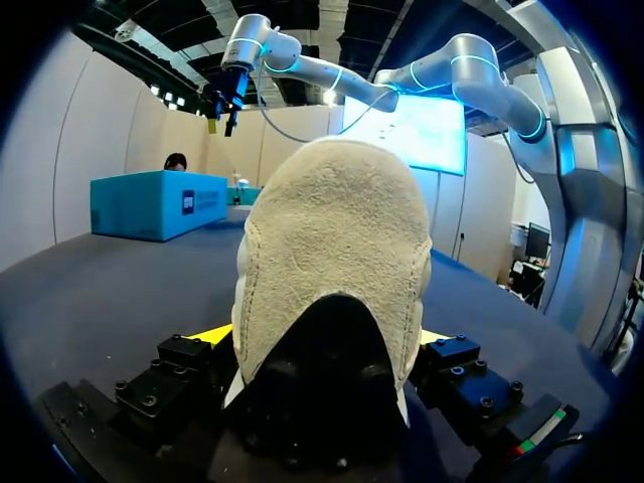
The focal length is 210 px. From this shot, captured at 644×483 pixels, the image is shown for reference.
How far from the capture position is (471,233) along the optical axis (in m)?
2.02

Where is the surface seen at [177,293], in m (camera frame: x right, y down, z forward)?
(-0.148, 0.049, 0.182)

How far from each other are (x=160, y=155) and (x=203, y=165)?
73.3 cm

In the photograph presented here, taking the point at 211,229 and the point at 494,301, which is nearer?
the point at 494,301

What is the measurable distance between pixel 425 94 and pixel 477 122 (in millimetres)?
3024

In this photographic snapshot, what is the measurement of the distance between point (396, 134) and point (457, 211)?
1.19 metres

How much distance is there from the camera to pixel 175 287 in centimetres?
19.2

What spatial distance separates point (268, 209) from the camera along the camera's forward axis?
5.7 cm

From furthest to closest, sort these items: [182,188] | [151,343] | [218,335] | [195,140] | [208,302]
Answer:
1. [195,140]
2. [182,188]
3. [208,302]
4. [151,343]
5. [218,335]

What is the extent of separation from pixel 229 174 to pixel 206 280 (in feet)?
8.46

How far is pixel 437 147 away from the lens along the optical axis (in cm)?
132.9

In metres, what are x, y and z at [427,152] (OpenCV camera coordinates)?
(0.826, -0.725, 1.379)

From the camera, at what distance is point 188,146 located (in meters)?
2.10

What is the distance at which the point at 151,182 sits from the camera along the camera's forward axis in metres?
0.30

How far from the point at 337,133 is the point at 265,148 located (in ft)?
2.82

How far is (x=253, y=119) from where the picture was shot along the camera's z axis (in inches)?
86.30

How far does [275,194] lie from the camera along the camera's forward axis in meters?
0.06

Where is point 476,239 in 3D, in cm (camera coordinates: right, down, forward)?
(184.7, -7.6, 202.2)

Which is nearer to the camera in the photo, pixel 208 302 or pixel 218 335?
pixel 218 335

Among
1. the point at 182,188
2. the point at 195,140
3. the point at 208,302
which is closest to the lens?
the point at 208,302

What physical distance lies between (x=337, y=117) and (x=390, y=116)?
762mm

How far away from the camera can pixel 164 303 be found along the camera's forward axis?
0.16 m
